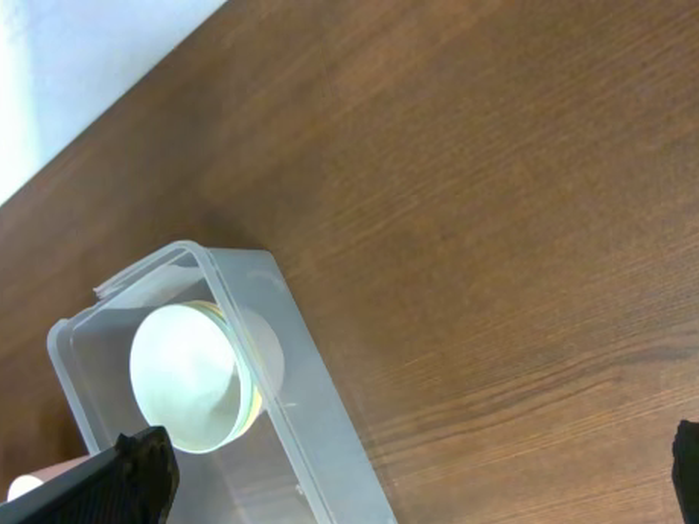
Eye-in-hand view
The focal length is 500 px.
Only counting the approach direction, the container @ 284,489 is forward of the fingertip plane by 0.259 m.
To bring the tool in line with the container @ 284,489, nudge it left.
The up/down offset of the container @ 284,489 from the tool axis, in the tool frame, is 0.302 m down.
